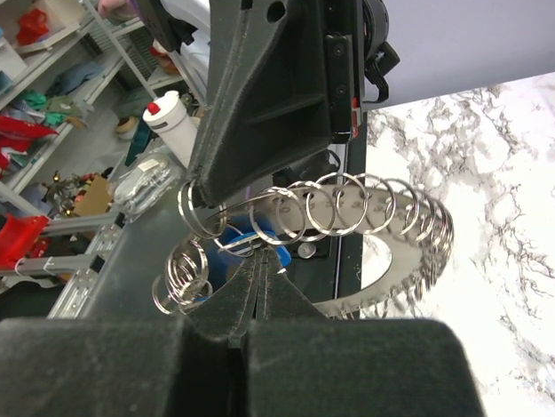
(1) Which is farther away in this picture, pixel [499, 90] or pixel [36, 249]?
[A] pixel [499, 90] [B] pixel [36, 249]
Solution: [B] pixel [36, 249]
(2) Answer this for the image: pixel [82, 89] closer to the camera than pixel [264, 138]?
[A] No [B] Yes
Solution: [A] No
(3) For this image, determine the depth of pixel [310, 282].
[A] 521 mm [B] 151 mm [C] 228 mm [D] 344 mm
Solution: [A] 521 mm
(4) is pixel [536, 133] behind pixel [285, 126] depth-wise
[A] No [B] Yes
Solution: [B] Yes
